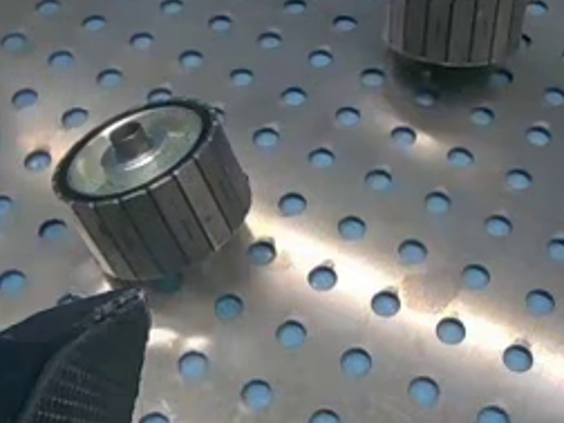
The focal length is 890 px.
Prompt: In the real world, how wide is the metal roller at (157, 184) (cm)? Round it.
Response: I'd say 4 cm.

